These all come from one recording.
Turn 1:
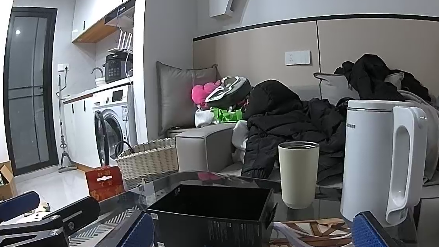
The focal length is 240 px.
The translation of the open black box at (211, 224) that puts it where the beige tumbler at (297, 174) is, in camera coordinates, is 0.140 meters to the right, 0.048 meters up and 0.158 meters forward.
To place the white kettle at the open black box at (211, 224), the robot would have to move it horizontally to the left in the image.
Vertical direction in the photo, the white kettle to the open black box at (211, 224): down.
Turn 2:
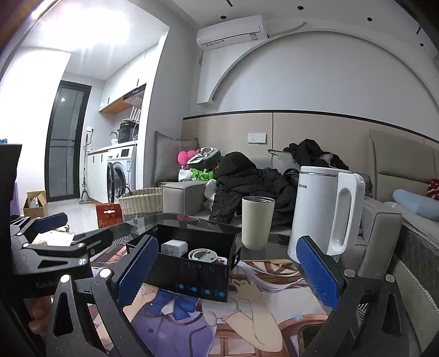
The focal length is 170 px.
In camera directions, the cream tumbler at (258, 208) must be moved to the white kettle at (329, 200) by 0.137 meters to the right, 0.023 meters up and 0.088 meters back.
